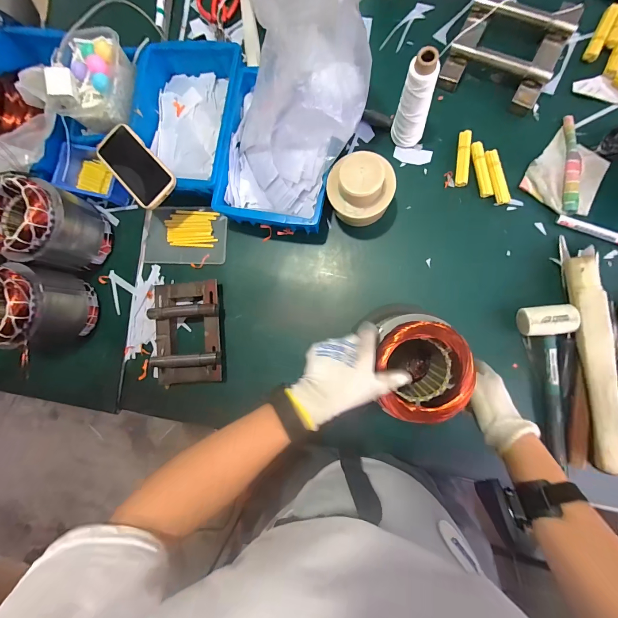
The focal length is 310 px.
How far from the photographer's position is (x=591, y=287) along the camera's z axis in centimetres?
48.6

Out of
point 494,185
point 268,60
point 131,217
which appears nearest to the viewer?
point 268,60

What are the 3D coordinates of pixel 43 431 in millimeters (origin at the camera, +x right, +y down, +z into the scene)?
(-1410, 652, 1628)

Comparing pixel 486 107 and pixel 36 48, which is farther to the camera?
pixel 36 48

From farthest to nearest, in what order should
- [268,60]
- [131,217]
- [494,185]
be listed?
[131,217] > [494,185] > [268,60]

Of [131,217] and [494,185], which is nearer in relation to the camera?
[494,185]

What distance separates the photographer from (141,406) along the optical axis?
65.0cm

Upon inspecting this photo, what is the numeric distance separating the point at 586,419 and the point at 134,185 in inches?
34.76

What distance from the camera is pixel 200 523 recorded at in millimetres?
309

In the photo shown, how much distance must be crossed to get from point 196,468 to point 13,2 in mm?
1009

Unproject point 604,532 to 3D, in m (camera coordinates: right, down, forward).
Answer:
(0.291, 0.220, 0.301)

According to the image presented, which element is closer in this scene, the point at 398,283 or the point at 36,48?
the point at 398,283

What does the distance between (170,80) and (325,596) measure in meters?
0.850

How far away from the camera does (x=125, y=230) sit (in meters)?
0.672

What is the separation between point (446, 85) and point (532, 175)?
9.33 inches

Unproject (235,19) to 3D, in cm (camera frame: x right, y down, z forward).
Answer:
(-15.8, -62.4, 66.0)

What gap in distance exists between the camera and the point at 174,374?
2.031 feet

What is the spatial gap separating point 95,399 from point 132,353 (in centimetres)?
12.7

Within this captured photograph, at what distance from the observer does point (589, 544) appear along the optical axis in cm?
29.7

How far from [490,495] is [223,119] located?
71.1cm

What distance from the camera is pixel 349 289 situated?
1.994 feet

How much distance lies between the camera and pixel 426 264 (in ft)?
1.904

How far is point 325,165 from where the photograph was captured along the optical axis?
519mm
